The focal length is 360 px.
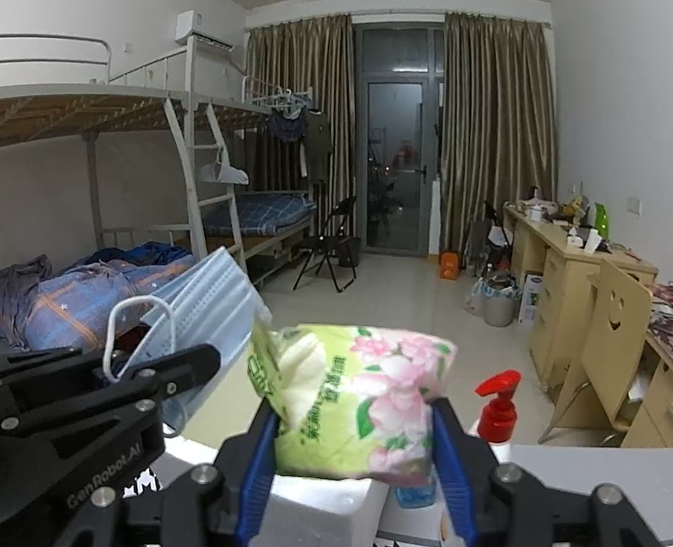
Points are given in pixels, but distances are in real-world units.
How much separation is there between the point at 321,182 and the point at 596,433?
322.7cm

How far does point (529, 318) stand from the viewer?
7.388ft

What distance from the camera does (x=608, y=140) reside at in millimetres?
1837

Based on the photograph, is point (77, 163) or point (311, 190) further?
point (311, 190)

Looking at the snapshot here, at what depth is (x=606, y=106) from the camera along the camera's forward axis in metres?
1.792

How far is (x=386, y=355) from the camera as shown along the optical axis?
10.4cm

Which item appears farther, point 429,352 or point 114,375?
point 114,375

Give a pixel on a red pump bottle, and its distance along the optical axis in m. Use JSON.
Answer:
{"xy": [497, 412], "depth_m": 0.216}

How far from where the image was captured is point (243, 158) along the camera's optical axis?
12.723 feet

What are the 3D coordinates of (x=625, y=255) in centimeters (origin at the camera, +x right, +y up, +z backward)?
(156.4, 15.1, -148.2)

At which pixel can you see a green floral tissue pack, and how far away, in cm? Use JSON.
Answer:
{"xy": [355, 395], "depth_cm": 9.3}

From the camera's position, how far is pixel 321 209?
12.535 feet

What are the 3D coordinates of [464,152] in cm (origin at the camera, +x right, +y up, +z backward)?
(124.0, 123.1, -325.6)

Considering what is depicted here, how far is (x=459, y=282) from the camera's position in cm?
315.7

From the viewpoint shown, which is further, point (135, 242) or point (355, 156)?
point (355, 156)

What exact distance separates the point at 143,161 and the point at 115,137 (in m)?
0.363

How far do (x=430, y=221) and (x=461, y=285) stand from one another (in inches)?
35.76

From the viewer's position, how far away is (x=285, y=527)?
180 millimetres

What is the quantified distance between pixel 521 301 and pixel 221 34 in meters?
3.881
